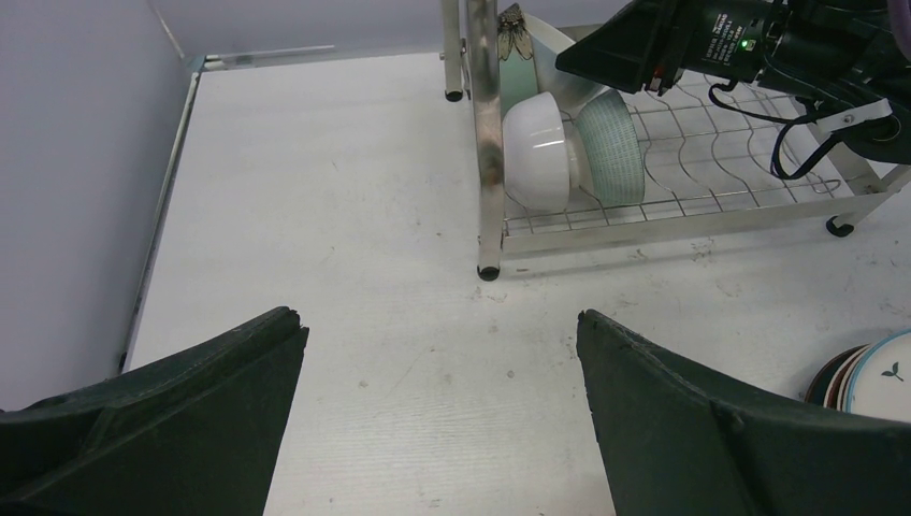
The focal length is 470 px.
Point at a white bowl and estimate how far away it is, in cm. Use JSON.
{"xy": [536, 158], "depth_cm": 39.7}
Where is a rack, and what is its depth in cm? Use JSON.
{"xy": [716, 194], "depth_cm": 52.0}
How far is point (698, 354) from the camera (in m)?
0.43
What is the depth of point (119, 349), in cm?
49.0
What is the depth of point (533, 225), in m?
0.51
